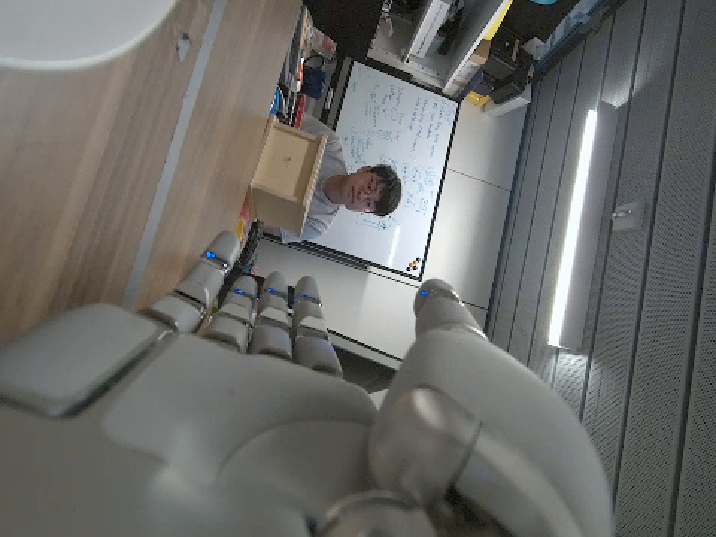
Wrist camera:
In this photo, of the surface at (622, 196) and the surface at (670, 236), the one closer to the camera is the surface at (670, 236).
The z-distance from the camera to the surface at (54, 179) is 0.4 ft.
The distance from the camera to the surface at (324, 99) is 6.7 ft.
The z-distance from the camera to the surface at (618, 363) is 4.9 ft.
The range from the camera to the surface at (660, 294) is 4.6 ft.
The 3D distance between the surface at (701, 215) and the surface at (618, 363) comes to 2.0 ft.
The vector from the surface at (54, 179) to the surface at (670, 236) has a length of 6.3 ft.
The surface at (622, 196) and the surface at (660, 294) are 1.7 ft apart.
